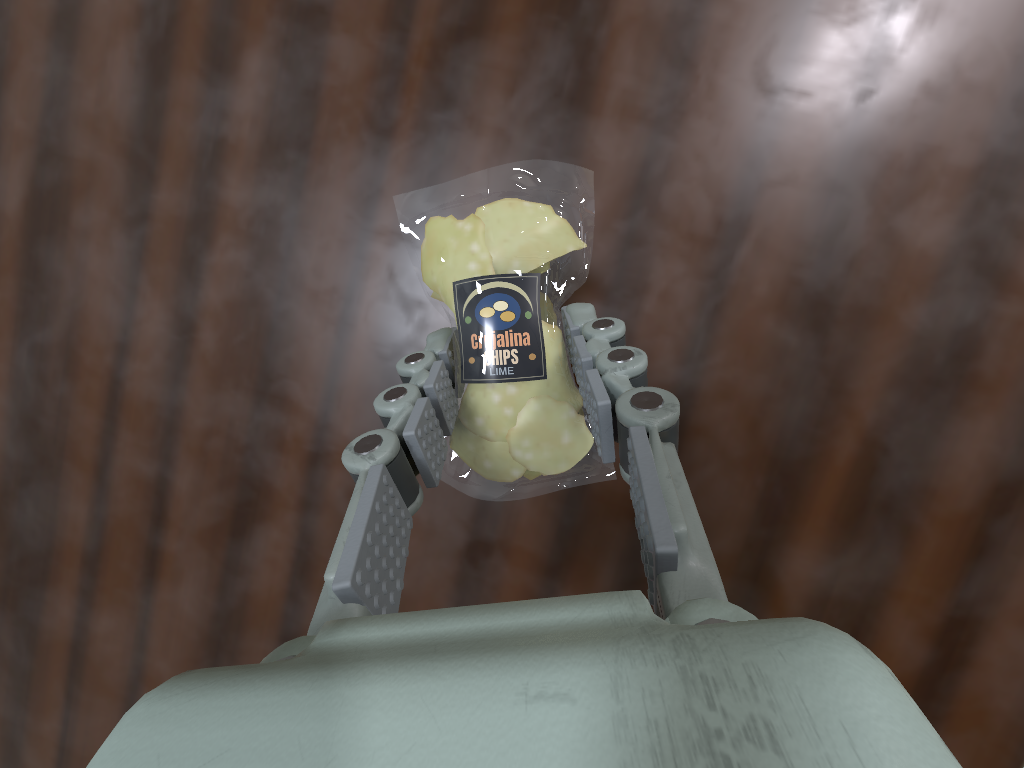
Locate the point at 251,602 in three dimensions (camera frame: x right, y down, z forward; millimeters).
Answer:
(-165, 138, 237)

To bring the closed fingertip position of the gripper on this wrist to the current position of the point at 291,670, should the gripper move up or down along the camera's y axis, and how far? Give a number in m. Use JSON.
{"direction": "down", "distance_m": 0.042}

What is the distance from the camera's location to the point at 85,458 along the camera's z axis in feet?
0.789

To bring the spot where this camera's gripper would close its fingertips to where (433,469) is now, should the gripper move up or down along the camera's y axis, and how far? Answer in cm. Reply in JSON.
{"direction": "down", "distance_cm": 3.5}

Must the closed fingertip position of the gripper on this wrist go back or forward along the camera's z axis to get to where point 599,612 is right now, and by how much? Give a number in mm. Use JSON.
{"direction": "back", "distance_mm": 104}

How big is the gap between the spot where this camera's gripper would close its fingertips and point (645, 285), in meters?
0.094

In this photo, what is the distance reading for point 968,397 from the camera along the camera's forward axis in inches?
7.33

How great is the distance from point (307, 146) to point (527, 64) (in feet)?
0.416

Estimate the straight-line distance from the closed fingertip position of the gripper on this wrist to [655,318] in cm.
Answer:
9.3

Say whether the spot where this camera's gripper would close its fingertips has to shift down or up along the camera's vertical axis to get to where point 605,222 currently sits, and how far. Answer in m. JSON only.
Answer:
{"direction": "up", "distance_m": 0.075}

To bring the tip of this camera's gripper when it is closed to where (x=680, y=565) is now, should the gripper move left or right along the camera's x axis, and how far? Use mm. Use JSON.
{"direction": "right", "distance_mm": 28}

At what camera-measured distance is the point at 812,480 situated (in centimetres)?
19.7

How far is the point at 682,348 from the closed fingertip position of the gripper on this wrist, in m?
0.102

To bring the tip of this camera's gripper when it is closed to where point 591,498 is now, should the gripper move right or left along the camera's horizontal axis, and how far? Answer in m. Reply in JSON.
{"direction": "right", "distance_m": 0.044}

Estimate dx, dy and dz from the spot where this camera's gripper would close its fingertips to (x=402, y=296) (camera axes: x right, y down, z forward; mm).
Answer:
(-62, -40, 61)

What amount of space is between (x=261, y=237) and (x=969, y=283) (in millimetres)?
369

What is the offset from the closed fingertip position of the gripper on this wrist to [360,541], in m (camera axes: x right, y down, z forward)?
(-0.030, 0.041, -0.075)

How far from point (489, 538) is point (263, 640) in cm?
16.4

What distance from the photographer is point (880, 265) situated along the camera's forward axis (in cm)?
18.5

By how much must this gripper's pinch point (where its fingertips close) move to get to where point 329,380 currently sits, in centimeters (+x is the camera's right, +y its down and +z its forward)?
(-10.7, 0.7, 7.0)
